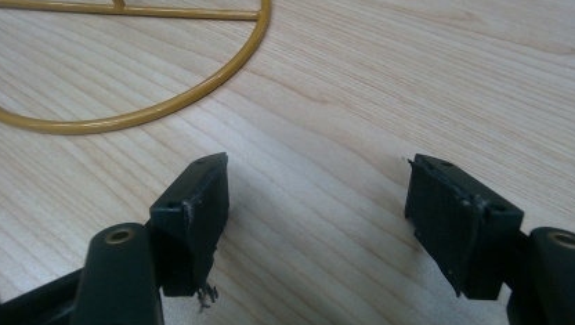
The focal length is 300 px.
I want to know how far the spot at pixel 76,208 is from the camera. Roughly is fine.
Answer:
about 11 cm
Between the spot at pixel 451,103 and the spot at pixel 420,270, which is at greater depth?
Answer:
the spot at pixel 451,103
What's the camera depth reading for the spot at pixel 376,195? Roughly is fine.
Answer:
about 12 cm
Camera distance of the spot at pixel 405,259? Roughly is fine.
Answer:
about 11 cm
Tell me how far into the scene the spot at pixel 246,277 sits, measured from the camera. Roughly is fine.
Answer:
about 11 cm
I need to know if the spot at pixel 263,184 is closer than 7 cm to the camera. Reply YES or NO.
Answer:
NO
